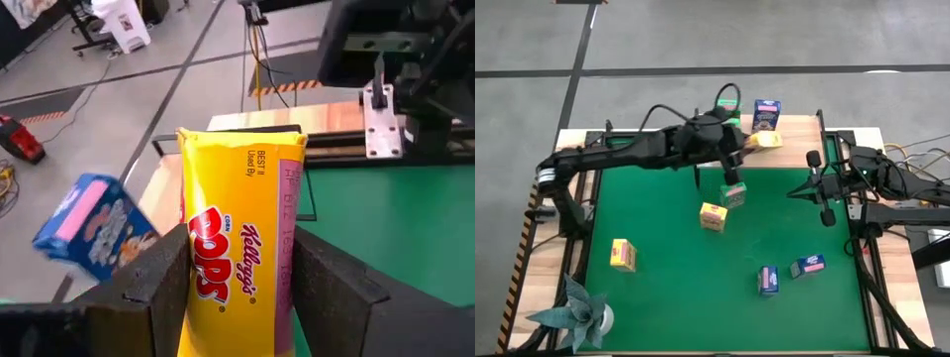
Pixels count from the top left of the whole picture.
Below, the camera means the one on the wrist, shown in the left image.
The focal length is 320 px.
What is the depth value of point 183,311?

~87 millimetres

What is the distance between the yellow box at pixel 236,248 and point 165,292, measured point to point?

~27 millimetres

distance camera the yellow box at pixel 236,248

~89 millimetres

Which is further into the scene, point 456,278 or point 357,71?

Point 456,278

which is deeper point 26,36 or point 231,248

Point 26,36

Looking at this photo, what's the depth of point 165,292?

~66 millimetres

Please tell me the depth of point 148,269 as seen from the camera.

~70 millimetres

